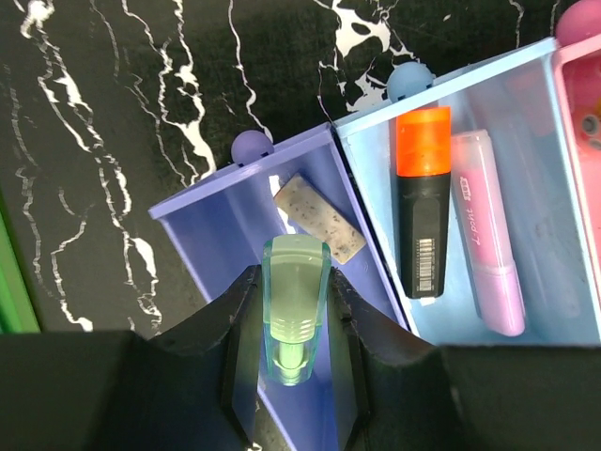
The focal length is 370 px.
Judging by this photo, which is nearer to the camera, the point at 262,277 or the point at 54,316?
the point at 262,277

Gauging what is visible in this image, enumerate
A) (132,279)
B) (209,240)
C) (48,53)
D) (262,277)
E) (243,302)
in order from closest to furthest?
(243,302) → (262,277) → (209,240) → (48,53) → (132,279)

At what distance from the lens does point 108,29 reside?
18.9 centimetres

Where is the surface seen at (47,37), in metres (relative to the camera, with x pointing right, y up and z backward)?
(-0.134, 0.101, -0.191)

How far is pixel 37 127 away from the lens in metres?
0.206

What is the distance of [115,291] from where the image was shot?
0.772 feet

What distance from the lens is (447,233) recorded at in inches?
7.94

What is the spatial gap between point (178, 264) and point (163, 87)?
0.339ft

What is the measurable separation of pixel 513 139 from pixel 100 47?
0.688 feet

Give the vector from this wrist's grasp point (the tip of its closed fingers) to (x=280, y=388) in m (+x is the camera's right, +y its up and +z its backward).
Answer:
(-0.009, -0.062, -0.036)

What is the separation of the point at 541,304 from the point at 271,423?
193mm

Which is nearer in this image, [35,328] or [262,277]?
[262,277]

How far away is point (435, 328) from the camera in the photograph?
0.228 meters

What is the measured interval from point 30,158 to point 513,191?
10.42 inches

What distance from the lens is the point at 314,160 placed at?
0.651 feet

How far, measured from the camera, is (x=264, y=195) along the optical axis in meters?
0.207

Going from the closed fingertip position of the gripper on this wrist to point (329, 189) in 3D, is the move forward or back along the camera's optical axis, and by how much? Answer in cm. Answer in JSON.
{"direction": "forward", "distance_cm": 5.4}

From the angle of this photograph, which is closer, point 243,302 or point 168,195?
point 243,302

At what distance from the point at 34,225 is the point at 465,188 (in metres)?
0.253

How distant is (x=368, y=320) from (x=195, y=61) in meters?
0.168

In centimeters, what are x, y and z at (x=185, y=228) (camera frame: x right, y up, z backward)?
(-4.9, 0.0, -15.5)

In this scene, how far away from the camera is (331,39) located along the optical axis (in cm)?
18.7

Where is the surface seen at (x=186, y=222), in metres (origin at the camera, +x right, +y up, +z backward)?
(-0.049, 0.003, -0.157)

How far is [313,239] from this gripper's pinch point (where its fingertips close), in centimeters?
2.2

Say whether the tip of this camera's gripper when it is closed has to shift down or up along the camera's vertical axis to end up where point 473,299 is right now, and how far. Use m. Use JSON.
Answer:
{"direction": "down", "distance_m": 0.023}

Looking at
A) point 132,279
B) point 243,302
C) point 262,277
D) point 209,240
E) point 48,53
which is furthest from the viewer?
point 132,279

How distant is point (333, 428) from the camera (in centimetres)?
21.8
